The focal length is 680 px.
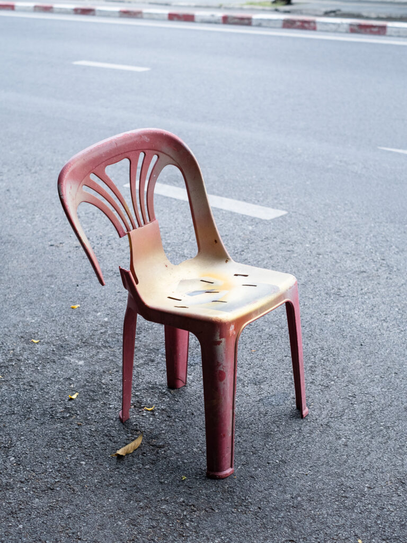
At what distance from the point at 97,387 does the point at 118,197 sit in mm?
849

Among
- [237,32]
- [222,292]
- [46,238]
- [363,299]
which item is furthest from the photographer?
[237,32]

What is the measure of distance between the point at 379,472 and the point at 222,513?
1.95ft

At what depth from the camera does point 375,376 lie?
300 cm

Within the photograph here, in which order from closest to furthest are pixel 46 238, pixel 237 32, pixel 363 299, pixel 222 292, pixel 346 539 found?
pixel 346 539, pixel 222 292, pixel 363 299, pixel 46 238, pixel 237 32

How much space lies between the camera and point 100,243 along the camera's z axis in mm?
4457

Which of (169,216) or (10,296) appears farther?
(169,216)

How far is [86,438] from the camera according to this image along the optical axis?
104 inches

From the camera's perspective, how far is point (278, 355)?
10.5ft

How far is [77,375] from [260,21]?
459 inches

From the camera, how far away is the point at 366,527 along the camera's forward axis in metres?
2.19

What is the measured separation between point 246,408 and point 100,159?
3.81 ft

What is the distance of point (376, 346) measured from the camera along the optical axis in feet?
10.7

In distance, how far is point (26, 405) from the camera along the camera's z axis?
283 cm

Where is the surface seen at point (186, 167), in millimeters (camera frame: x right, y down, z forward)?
(-71, -427, 2797)

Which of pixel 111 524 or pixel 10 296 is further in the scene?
pixel 10 296

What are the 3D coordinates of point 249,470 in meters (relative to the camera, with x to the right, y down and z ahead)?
(0.17, 0.72, 2.46)

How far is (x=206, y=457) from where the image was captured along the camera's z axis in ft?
7.89

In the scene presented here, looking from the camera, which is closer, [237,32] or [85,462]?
[85,462]

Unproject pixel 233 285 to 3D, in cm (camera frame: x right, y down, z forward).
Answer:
(12, 5, 262)

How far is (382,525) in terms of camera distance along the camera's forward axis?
2.19 metres

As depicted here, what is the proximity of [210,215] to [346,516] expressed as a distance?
1.27m

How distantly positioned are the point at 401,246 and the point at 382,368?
4.75 feet
